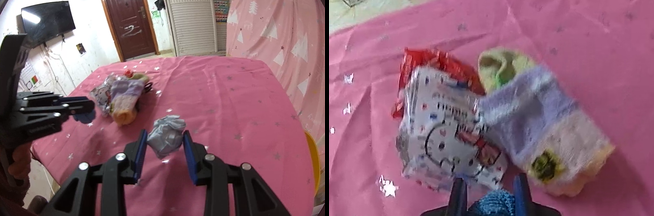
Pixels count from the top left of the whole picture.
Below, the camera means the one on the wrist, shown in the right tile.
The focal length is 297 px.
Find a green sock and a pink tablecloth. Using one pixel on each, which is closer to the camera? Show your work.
Green sock: at (505, 66), depth ≈ 18.4 cm
Pink tablecloth: at (583, 54), depth ≈ 24.6 cm
Comparison: 18.4 < 24.6
Closer: green sock
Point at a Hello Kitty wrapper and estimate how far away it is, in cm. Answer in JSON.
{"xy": [446, 144], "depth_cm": 15.3}
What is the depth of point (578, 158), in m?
0.15
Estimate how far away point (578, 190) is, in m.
0.16
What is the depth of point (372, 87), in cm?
23.5
